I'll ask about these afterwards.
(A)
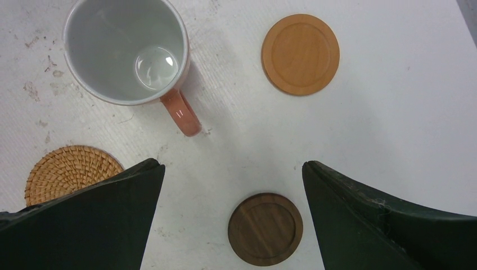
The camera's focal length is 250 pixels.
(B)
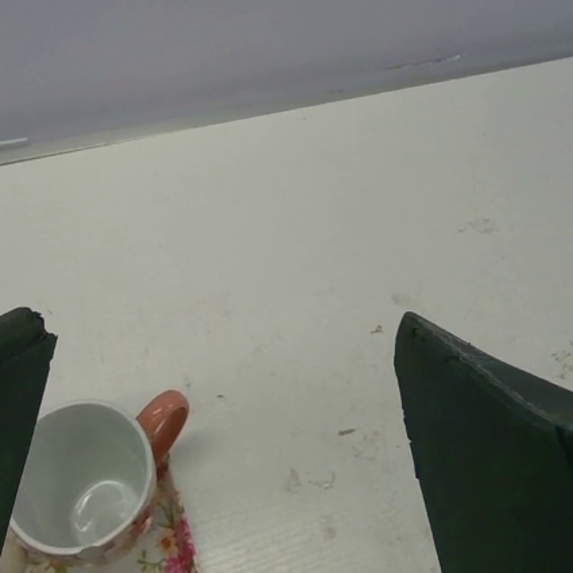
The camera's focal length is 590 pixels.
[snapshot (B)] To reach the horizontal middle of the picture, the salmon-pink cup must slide right.
